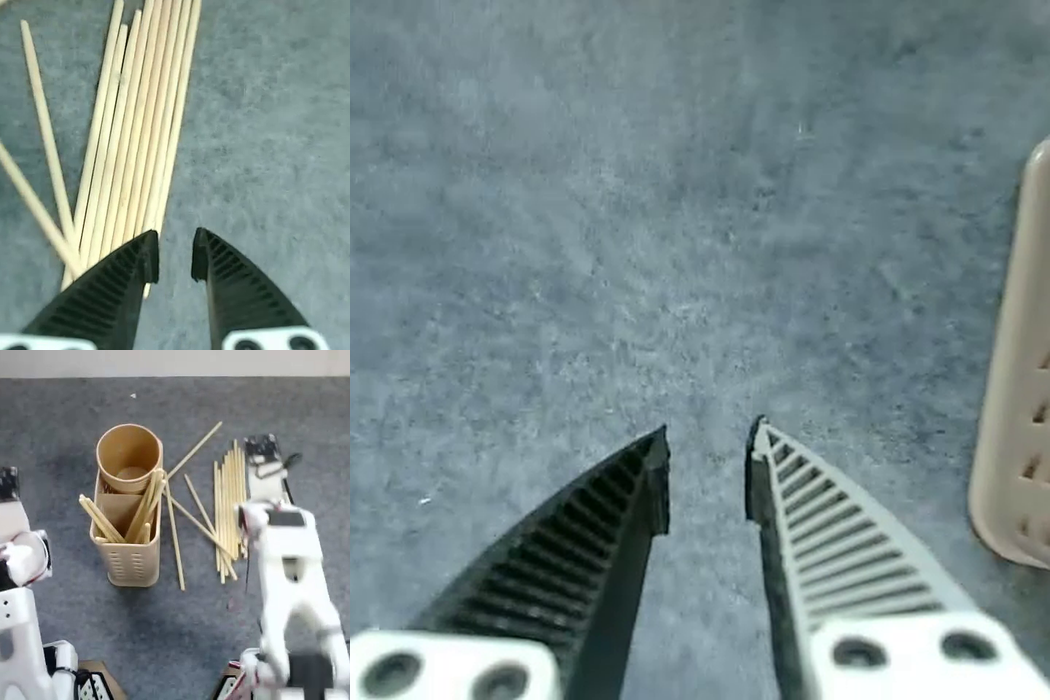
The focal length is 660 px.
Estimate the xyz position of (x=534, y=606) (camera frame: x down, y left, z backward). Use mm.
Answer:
(33, 22, -87)

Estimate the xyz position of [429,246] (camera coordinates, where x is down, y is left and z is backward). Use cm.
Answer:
(-3.6, 9.6, -23.5)

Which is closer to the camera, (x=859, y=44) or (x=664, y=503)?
(x=664, y=503)

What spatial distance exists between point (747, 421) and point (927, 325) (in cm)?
6.8

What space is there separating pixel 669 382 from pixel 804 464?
0.107 meters

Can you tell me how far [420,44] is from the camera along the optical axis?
244 millimetres

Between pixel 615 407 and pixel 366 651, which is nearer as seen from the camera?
pixel 366 651

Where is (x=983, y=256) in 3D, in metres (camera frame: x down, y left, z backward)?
(-0.031, -0.095, -0.220)

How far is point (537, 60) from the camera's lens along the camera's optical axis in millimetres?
240

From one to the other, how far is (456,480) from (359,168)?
0.387 ft

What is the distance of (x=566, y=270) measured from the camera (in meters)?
0.230

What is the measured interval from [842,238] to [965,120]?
5.9 cm

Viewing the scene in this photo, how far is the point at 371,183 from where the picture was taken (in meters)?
0.239

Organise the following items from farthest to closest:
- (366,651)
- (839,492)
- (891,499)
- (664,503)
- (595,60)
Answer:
(595,60), (891,499), (664,503), (839,492), (366,651)

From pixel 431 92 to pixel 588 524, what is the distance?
19.9 centimetres

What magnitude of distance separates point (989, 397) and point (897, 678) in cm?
16.0

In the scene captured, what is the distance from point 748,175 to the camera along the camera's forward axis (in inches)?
9.01

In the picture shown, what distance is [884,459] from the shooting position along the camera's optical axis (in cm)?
21.4

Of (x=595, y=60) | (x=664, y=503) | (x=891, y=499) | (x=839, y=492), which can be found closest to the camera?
(x=839, y=492)

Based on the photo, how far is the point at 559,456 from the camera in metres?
0.222

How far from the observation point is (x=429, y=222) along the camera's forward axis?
9.28 inches

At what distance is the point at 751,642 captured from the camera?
210 millimetres

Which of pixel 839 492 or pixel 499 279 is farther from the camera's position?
pixel 499 279
